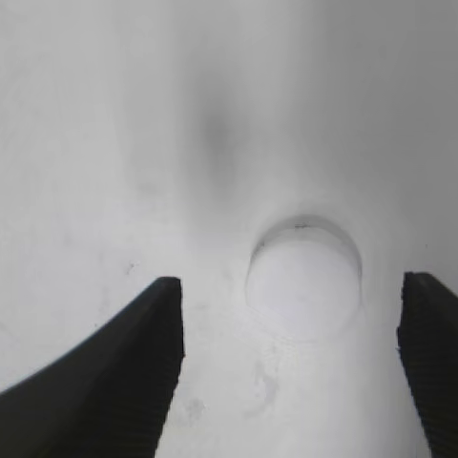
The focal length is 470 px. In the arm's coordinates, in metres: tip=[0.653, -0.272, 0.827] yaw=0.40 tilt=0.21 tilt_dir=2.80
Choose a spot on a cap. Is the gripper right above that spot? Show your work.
Cap: pixel (303, 277)
Spot straight below the gripper: (306, 260)
Gap right in the picture ~ -0.002 m
Gap up in the picture ~ -0.007 m
Picture right, in the arm's axes = (cos(yaw), sin(yaw)) = (cos(0.40), sin(0.40)) = (0.921, 0.389)
Picture up, in the arm's axes = (-sin(yaw), cos(yaw)) = (-0.389, 0.921)
Move = gap right * picture right + gap up * picture up = -0.002 * (0.921, 0.389) + (-0.007) * (-0.389, 0.921) = (0.001, -0.007) m
Goal = tip + move = (0.653, -0.272) + (0.001, -0.007) = (0.654, -0.279) m
Distance to move = sqrt(0.001**2 + (-0.007)**2) = 0.007 m
Lined up (within 0.02 m)? 0.007 < 0.02, so yes
